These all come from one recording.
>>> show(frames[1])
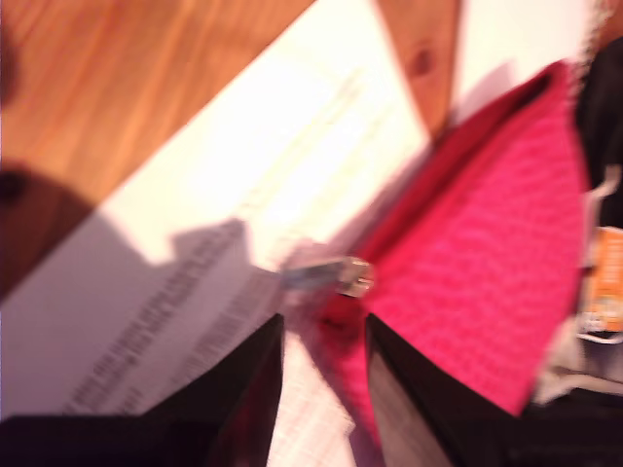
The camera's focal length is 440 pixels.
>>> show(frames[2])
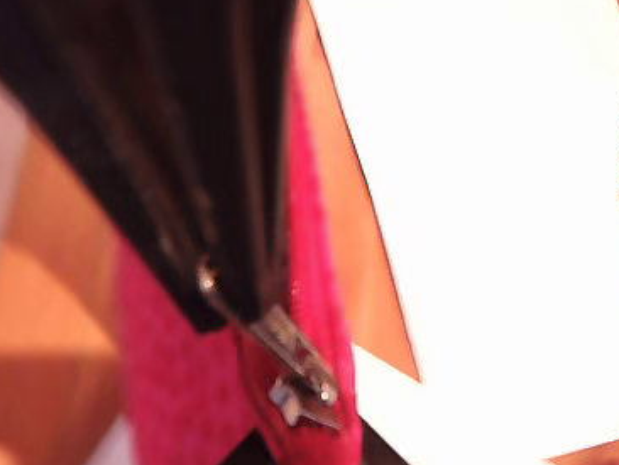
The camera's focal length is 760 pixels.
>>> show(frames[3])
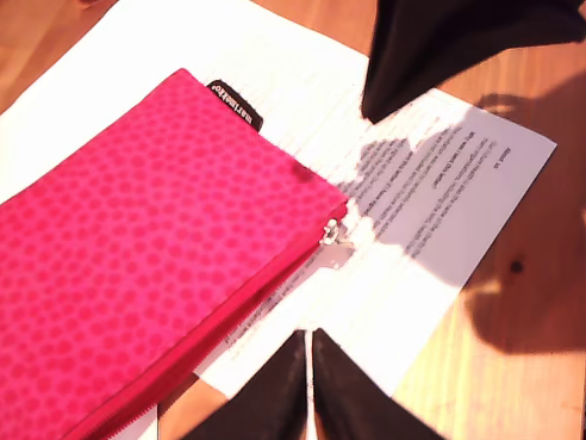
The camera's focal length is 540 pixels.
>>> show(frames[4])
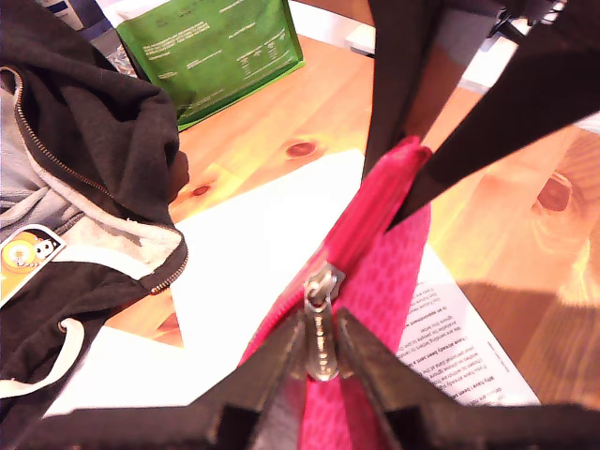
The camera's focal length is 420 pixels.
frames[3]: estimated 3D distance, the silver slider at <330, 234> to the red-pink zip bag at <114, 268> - 4.0 inches
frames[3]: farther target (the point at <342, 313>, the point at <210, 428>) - The point at <342, 313>
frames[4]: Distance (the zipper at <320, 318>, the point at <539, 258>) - 10.6 inches
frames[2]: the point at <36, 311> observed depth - 13.2 inches
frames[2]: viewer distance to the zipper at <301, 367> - 4.1 inches
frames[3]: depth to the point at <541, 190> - 11.1 inches
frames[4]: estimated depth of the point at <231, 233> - 15.2 inches
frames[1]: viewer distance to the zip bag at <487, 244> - 7.0 inches
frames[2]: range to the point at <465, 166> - 16.9 inches
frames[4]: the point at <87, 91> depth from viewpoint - 14.7 inches
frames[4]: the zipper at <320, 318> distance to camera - 4.8 inches
